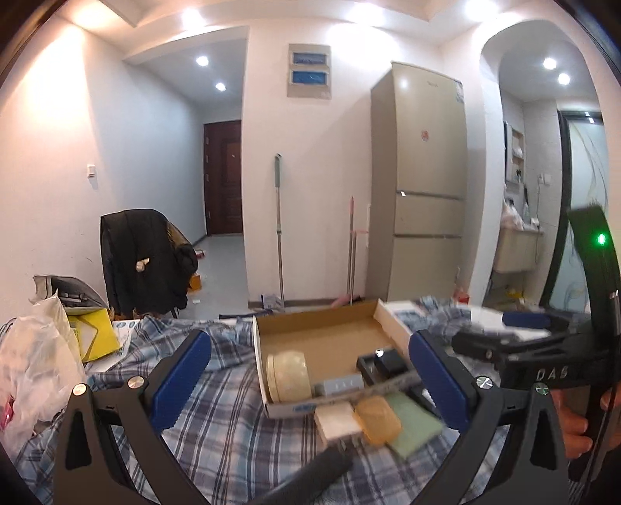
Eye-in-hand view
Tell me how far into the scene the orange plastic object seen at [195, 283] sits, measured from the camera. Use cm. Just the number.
213.5
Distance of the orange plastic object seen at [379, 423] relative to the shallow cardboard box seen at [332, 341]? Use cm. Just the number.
18.9
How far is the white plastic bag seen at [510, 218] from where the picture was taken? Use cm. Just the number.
138.2
